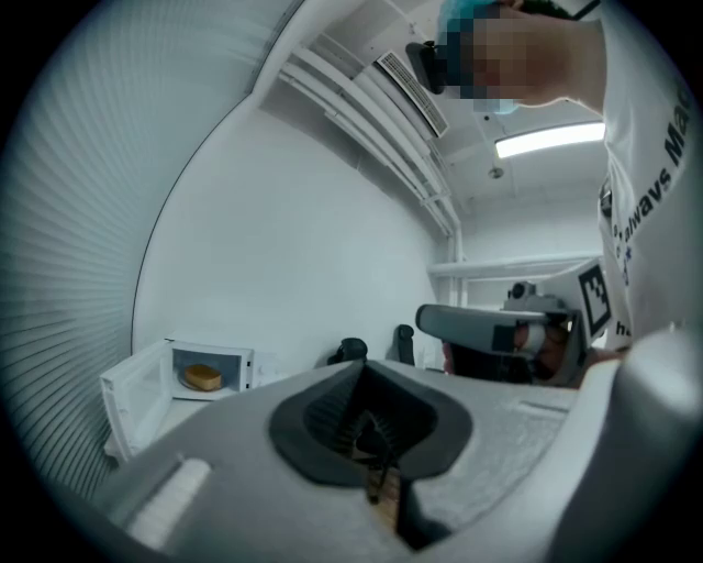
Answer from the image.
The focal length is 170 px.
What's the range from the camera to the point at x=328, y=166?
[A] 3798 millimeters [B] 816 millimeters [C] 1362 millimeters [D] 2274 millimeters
C

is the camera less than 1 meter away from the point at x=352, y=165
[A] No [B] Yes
A

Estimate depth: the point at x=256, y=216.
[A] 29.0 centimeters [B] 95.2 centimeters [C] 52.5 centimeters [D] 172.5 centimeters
B

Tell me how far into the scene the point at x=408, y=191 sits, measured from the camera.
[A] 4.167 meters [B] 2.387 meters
B

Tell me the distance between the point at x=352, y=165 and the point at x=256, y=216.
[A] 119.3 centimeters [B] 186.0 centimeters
A

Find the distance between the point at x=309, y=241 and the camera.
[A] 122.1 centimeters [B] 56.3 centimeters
A

